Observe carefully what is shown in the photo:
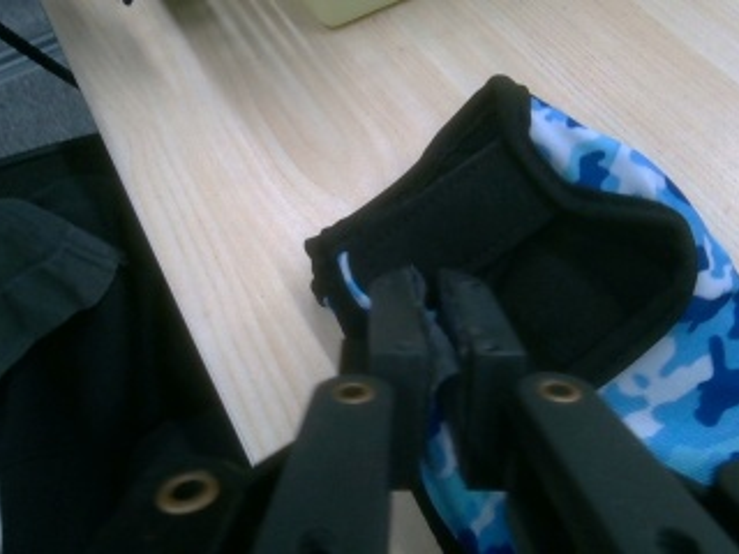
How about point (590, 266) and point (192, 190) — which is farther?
point (192, 190)

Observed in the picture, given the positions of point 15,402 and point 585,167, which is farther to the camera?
point 15,402

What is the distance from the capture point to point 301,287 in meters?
0.141

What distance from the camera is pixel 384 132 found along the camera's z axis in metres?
0.163

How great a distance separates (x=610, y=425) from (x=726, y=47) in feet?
0.588

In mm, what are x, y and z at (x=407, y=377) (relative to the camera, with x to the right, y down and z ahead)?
(6, 15, 73)

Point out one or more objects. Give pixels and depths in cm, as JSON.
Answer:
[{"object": "glove", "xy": [629, 335], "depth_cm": 9.3}]

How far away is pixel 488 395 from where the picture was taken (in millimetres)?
72

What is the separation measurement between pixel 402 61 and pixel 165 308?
18.3 cm

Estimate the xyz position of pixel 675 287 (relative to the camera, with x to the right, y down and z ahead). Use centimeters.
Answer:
(6.6, 0.2, 10.6)

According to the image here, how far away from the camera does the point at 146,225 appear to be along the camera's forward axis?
0.497ft

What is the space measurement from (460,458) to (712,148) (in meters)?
0.141

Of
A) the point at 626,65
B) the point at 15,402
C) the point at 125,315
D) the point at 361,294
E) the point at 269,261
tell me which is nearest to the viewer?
the point at 361,294

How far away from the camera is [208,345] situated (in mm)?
134

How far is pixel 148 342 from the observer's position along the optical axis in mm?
266

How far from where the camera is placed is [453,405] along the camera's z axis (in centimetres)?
7.8

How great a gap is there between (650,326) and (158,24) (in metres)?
0.195

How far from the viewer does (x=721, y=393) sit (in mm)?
100
